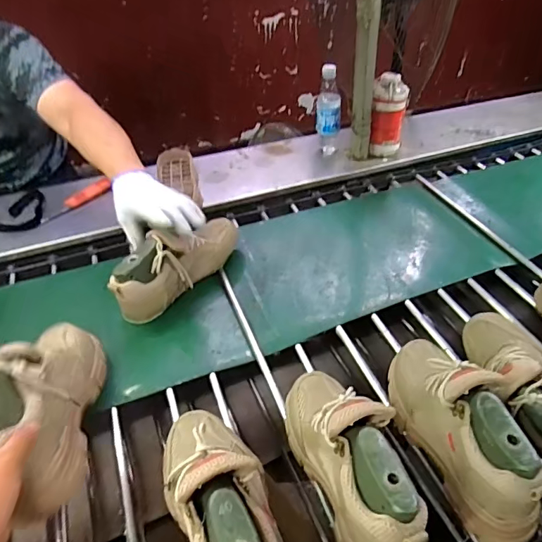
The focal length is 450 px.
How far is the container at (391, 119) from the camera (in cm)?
119.5
